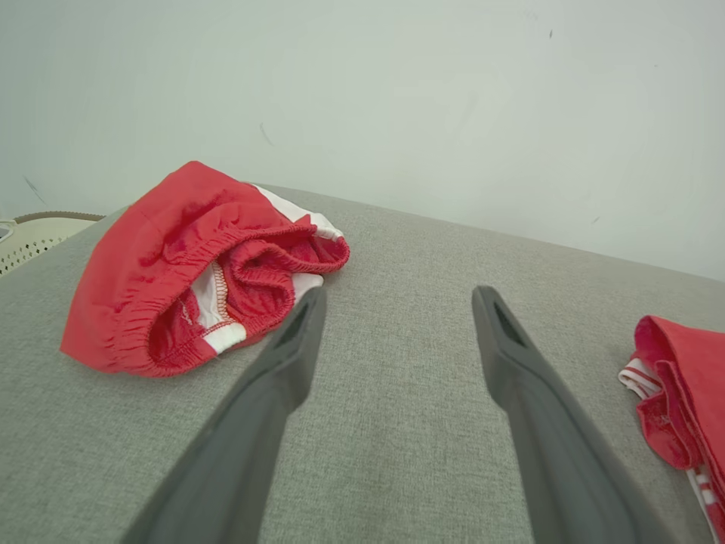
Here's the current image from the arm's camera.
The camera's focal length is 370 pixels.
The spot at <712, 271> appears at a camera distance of 58.7 cm.
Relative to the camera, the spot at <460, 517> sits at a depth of 15.9 cm.
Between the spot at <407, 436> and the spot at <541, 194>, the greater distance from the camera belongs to the spot at <541, 194>.
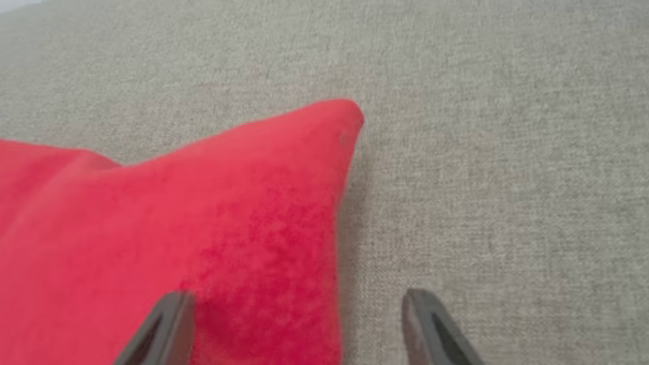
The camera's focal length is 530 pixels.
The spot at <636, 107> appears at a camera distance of 14.9 cm.
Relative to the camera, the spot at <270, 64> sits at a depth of 21.6 cm.
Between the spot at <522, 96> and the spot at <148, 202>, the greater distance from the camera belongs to the spot at <522, 96>.
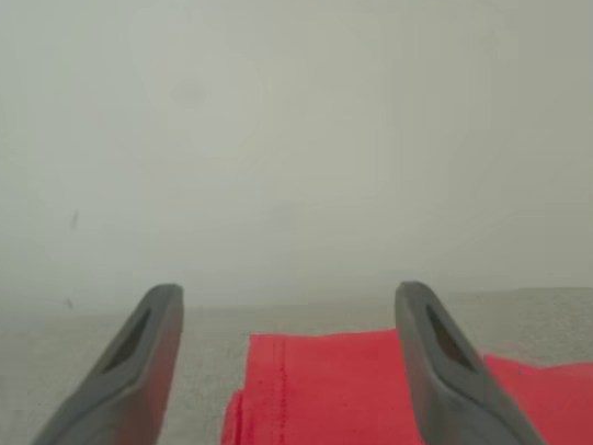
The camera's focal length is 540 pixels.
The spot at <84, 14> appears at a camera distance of 38.3 cm.
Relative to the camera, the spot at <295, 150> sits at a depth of 44.2 cm.
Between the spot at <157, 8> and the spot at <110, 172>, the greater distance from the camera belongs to the spot at <110, 172>.
